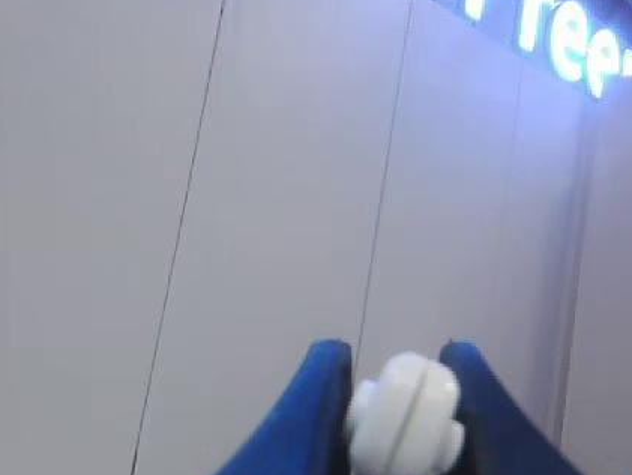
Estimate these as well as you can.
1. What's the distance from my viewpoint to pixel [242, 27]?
125cm
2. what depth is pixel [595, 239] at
185cm
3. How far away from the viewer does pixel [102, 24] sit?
110cm
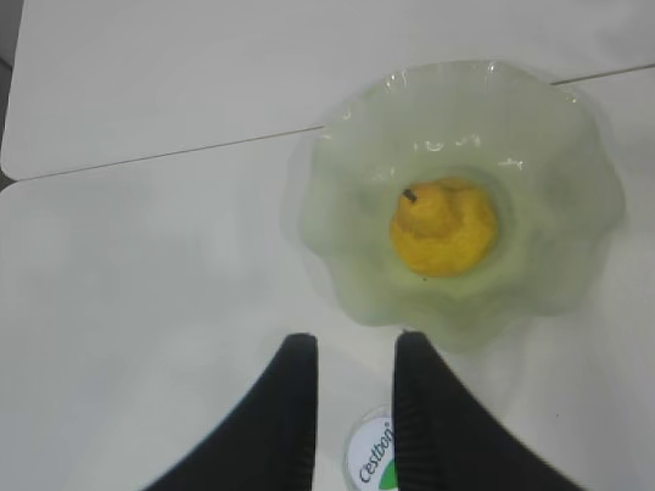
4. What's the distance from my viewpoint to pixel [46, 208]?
55cm
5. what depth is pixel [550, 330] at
42cm
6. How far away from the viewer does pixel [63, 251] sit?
53cm
